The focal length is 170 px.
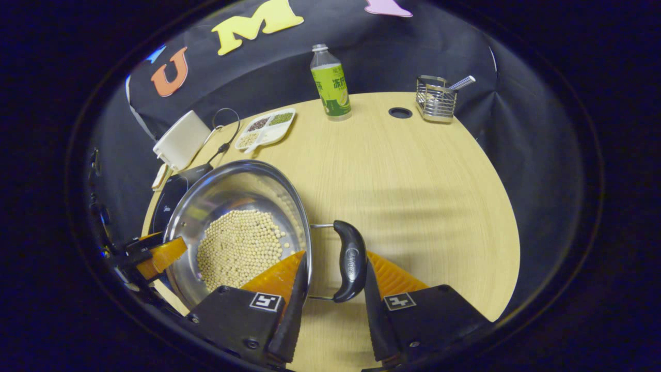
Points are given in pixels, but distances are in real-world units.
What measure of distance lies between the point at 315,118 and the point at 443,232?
38.7 cm

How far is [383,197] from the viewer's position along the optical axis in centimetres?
21.9

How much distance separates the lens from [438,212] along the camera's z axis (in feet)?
0.609

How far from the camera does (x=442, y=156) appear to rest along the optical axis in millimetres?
233

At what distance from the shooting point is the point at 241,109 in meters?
0.555

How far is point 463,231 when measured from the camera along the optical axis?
15.9 centimetres

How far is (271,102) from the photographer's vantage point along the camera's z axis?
1.791 ft

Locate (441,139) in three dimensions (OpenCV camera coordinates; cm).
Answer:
(21.1, -11.0, 25.4)

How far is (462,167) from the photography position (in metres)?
0.211

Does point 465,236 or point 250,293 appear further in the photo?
point 465,236

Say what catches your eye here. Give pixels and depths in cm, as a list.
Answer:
- bottle [330, 82]: 25.9 cm

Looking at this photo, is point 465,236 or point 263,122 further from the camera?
point 263,122

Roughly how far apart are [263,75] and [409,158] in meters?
0.610

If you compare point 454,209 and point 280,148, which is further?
point 280,148

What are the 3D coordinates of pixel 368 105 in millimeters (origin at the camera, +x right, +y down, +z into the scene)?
(97, -253, 373)

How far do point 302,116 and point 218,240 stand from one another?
388 millimetres

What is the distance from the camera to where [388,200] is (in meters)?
0.214
